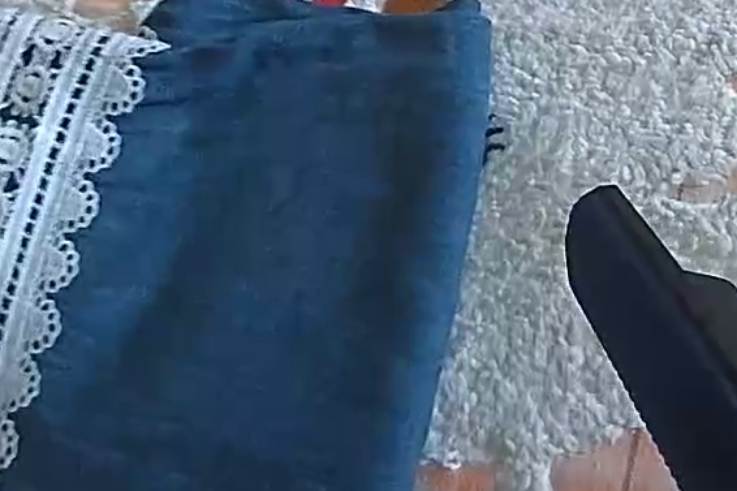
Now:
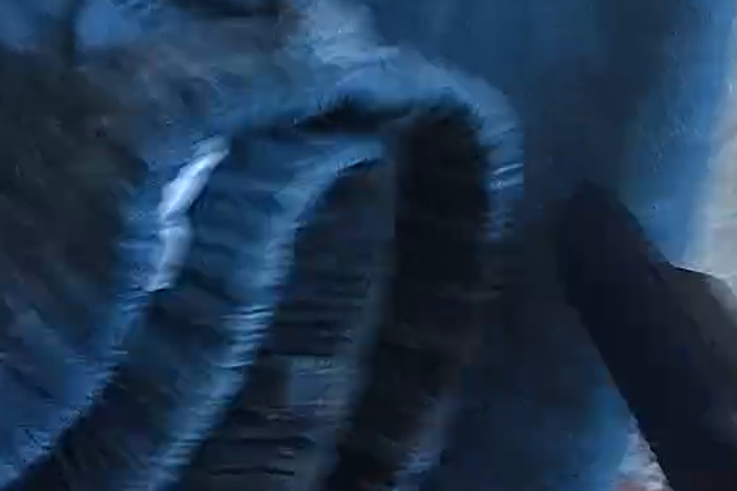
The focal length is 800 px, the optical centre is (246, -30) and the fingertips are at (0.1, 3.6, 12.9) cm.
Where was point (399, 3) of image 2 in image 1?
[254, 173]
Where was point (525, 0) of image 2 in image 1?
[336, 167]
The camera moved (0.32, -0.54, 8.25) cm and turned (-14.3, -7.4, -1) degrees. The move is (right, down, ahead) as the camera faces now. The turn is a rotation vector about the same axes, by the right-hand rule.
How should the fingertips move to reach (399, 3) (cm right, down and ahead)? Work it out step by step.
In image 1: (254, 173)
Lens distortion: small
With the camera's turn undone = (254, 173) rotated by (14.3, 7.4, 1) degrees = (355, -29)
Disparity in x = 355 - 399 = -44 px
Pixels from centre = 355 - 246 = 109 px
Depth = (focal length * move right - pixels from centre * move ahead) / disparity = (800 * 0.32 - 109 * 8.25) / (-44) = (256 - 899.25) / (-44) = -643.25 / (-44) = 14.6 cm
Right of the camera = (x - centre x) * depth / focal length = (399 - 246) * 14.6 / 800 = 2.8 cm
Down from the camera = (y - centre y) * depth / focal length = (3 - (-30)) * 14.6 / 800 = 0.6 cm
Offset = (right, down, depth) - fingertips = (2.8, 0.6, 14.6) - (0.1, 3.6, 12.9) = (2.7, -3.0, 1.7) cm
Between the fingers? no
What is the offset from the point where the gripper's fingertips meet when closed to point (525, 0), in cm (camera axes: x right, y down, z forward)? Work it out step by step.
In image 1: (336, 167)
Lens distortion: too large to triangulate
Estimated depth: about 14.0 cm
Right of the camera: about 5.1 cm
Down from the camera: about 0.6 cm
Offset = (right, down, depth) - fingertips = (5.1, 0.6, 14.0) - (0.1, 3.6, 12.9) = (5.0, -3.0, 1.1) cm
Between the fingers? no
